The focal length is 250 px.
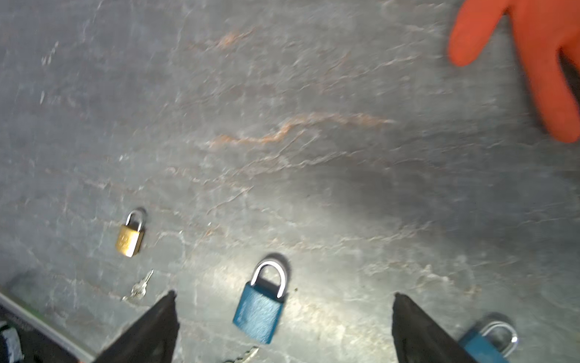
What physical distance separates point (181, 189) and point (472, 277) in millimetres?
267

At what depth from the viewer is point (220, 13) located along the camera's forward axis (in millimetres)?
259

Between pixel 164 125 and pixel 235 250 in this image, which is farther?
pixel 164 125

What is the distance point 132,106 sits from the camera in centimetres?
28.1

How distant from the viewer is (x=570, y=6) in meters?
0.171

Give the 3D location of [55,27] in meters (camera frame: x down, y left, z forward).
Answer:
(-0.196, 0.319, 0.320)

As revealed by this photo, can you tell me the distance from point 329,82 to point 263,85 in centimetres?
6.6

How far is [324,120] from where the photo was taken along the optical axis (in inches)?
8.94

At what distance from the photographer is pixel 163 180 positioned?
0.265m

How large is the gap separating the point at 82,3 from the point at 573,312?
0.575 metres

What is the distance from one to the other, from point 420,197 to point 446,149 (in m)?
0.041

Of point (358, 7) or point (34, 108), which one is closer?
point (358, 7)

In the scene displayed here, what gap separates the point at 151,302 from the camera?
0.261 m

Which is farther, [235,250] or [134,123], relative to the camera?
[134,123]

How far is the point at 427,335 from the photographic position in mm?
73

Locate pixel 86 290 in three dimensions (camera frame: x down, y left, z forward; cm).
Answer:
(11.4, 23.0, 28.2)

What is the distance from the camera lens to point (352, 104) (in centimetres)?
22.2

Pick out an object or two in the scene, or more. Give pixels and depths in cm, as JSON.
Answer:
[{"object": "small blue lock", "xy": [488, 351], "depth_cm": 18.3}]
